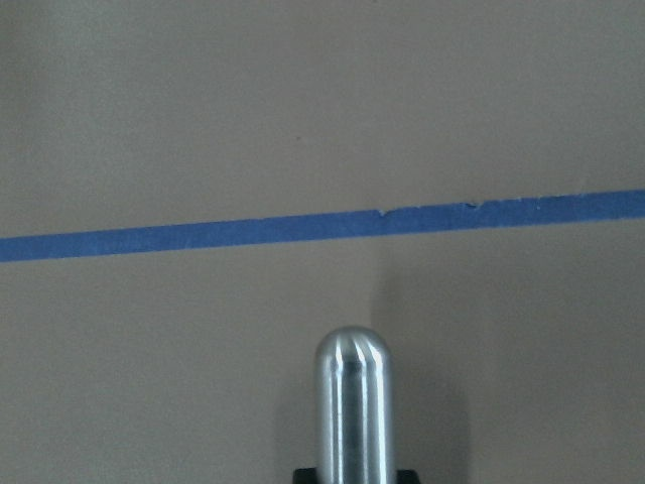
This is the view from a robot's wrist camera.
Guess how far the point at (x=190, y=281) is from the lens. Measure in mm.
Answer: Approximately 182 mm.
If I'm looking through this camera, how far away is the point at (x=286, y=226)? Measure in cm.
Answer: Approximately 17.7 cm.
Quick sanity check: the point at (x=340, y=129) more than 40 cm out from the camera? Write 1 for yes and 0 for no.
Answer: 0
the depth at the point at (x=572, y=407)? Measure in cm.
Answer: It's about 16.1 cm away.
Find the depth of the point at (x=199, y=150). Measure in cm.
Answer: It's roughly 18.3 cm from the lens.
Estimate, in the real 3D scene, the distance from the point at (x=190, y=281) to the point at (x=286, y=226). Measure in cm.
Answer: 4.3 cm
